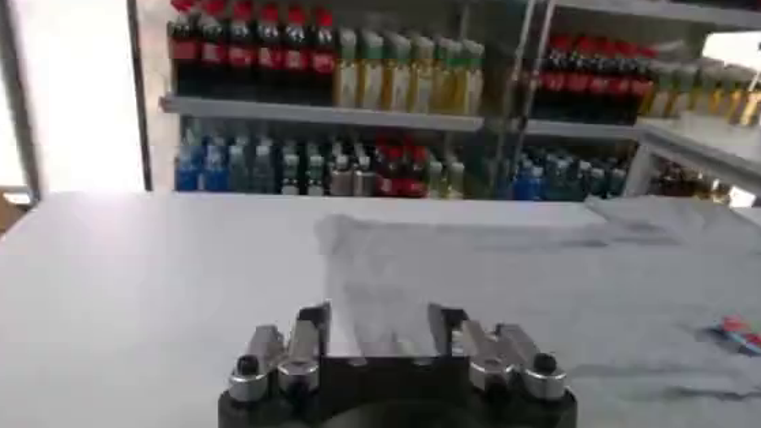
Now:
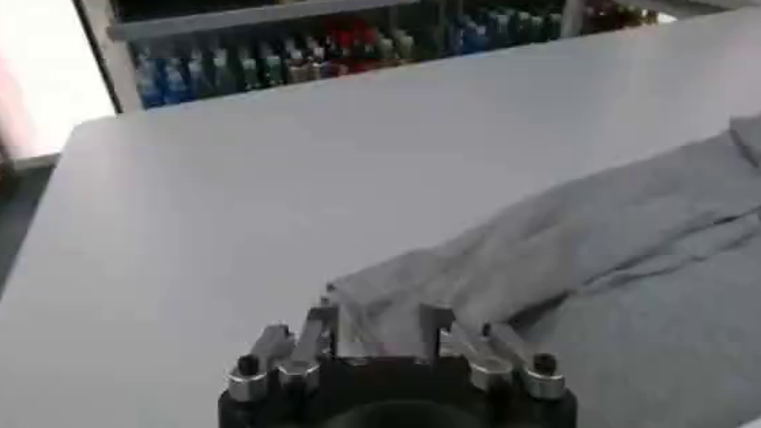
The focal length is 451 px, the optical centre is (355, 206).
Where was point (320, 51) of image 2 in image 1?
[366, 160]
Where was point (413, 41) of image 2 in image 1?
[464, 169]
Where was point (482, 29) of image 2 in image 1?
[539, 170]
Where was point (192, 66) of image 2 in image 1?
[234, 149]
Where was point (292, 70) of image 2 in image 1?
[333, 173]
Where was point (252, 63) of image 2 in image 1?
[295, 159]
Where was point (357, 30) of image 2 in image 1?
[408, 147]
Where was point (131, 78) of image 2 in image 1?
[172, 149]
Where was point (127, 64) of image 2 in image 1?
[172, 136]
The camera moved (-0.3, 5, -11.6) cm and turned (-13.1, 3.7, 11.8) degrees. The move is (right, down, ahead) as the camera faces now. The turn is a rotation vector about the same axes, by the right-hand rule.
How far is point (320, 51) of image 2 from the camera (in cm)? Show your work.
In image 1: (366, 160)
Lens distortion: small
Corrected for the turn = (366, 160) rotated by (13.1, -3.7, -11.8) degrees = (316, 54)
Parallax in x = 316 - 320 = -4 px, too small to triangulate
Depth by eye ≈ 136.1 cm
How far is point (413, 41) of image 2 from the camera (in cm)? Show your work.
In image 1: (464, 169)
Lens distortion: small
Corrected for the turn = (464, 169) rotated by (13.1, -3.7, -11.8) degrees = (417, 43)
Parallax in x = 417 - 413 = 4 px, too small to triangulate
Depth by eye ≈ 143.0 cm
